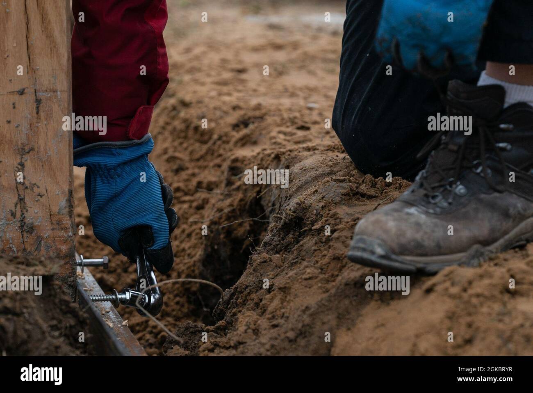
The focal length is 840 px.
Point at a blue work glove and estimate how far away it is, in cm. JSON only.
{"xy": [128, 199], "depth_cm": 96.5}
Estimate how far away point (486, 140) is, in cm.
84.5
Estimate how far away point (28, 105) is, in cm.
85.6
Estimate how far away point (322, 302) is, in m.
0.828
